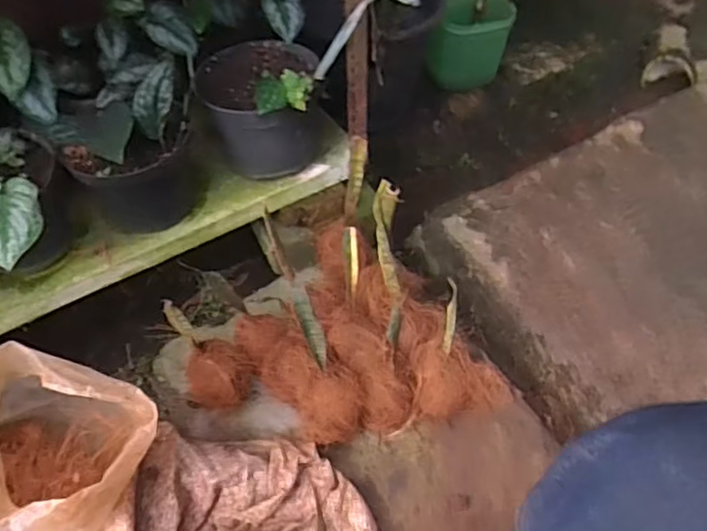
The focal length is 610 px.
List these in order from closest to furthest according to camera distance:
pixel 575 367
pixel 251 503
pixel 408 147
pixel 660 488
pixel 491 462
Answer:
pixel 660 488, pixel 251 503, pixel 491 462, pixel 575 367, pixel 408 147

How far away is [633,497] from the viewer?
11.79 inches

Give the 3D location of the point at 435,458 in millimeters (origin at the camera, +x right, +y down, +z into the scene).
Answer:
(116, 274, 819)

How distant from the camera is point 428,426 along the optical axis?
83.9cm

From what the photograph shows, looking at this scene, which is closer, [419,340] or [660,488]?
[660,488]

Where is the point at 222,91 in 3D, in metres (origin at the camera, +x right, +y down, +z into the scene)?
(-0.188, -0.239, 0.922)

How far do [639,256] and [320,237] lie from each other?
0.55 metres

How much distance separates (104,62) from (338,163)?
356mm

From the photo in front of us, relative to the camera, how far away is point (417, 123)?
135.9 centimetres

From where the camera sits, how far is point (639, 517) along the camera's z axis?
0.29 meters

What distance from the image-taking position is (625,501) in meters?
0.30

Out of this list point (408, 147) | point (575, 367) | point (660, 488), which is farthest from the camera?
point (408, 147)

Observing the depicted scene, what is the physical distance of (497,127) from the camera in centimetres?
138.6

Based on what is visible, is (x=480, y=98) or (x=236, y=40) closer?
(x=236, y=40)

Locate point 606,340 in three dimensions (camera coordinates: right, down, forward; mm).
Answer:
(404, 126, 964)

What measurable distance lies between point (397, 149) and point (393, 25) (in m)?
0.25

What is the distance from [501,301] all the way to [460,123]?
501mm

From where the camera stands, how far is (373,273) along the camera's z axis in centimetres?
92.4

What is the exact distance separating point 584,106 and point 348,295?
87.3 centimetres

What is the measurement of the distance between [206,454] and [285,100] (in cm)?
45.7

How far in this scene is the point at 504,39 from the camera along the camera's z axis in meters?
1.32

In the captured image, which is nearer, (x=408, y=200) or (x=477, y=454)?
(x=477, y=454)

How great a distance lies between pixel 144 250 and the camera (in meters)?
0.89
